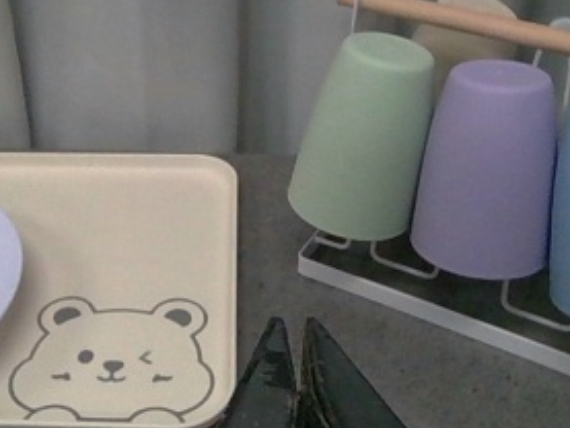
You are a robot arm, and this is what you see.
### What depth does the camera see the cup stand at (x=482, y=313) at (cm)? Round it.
Around 52 centimetres.

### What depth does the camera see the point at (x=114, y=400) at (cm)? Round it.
Around 46 centimetres.

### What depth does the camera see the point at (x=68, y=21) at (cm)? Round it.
Around 62 centimetres.

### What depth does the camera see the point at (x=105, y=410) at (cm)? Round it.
Around 45 centimetres.

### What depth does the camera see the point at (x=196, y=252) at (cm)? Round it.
Around 57 centimetres.

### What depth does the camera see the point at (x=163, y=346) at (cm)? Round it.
Around 49 centimetres.

